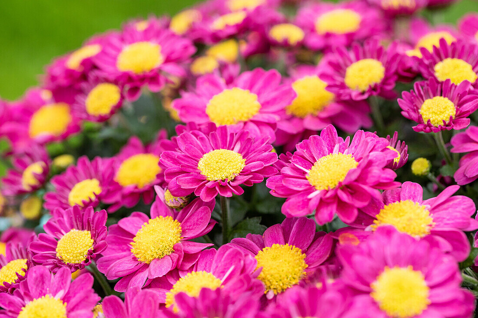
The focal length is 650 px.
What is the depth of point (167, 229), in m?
0.241
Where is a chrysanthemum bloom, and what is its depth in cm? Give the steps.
Position in the image: (333, 175)
Endpoints: (273, 195), (396, 154)
Apparent size = sqrt((396 - 273)^2 + (195 - 154)^2) = 130 px
Physical size ≈ 4.4 cm
Distance from the camera = focal length * physical size / apparent size = 650 * 4.4 / 130 = 22.0 cm
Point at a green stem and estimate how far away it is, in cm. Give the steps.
Position in the image: (224, 218)
Endpoints: (224, 196), (225, 243)
Apparent size = sqrt((225 - 224)^2 + (243 - 196)^2) = 47 px
Physical size ≈ 1.8 cm
Distance from the camera = focal length * physical size / apparent size = 650 * 1.8 / 47 = 24.9 cm
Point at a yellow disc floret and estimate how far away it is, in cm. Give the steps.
Position in the image: (406, 218)
Endpoints: (376, 214), (433, 222)
Apparent size = sqrt((433 - 376)^2 + (222 - 214)^2) = 58 px
Physical size ≈ 1.9 cm
Distance from the camera = focal length * physical size / apparent size = 650 * 1.9 / 58 = 21.3 cm
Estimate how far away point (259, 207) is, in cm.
27.6
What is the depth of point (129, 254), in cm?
24.5
